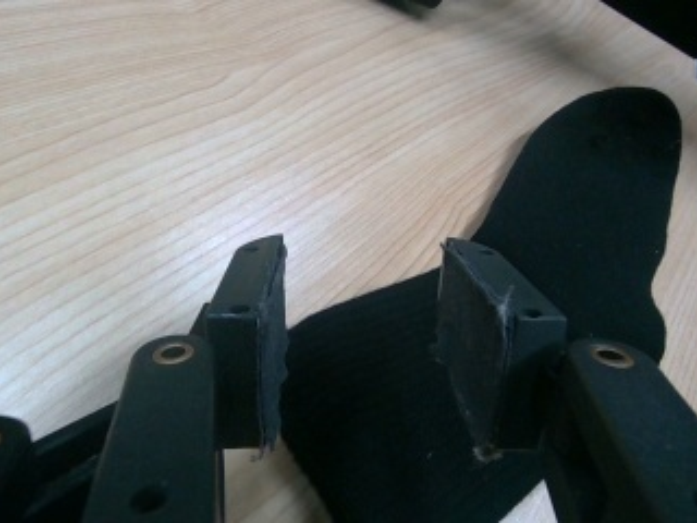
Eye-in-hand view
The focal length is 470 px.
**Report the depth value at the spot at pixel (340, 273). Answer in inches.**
6.5 inches, roughly.

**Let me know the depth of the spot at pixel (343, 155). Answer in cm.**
It's about 20.1 centimeters away.

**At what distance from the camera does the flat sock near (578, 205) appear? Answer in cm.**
Roughly 21.5 centimeters from the viewpoint.

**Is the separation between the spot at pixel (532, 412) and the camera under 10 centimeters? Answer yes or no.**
yes

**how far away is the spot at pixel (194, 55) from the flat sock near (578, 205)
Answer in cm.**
I get 18.5 centimeters.

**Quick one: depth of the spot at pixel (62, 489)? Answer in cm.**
Depth: 5.8 centimeters.

